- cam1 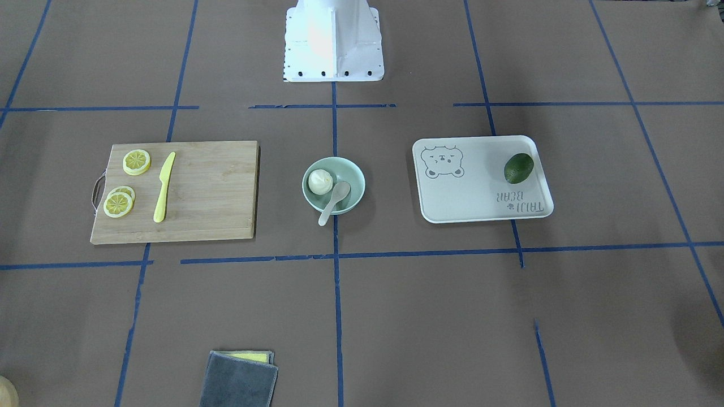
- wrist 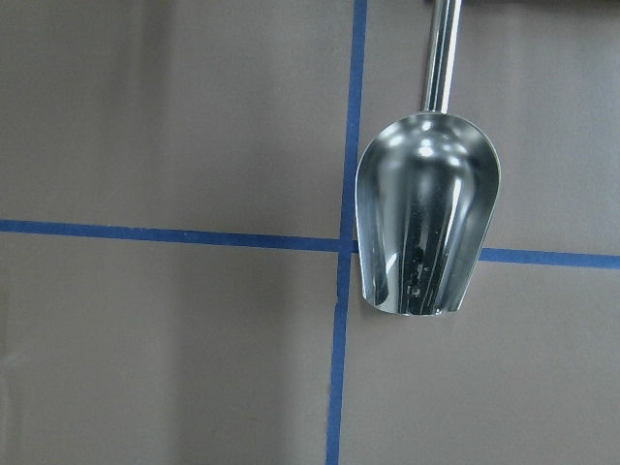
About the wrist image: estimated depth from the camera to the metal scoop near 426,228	31.8 centimeters
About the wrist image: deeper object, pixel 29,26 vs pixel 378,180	pixel 29,26
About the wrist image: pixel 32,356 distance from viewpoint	35.9 centimeters
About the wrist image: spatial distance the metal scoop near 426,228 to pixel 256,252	13.1 centimeters
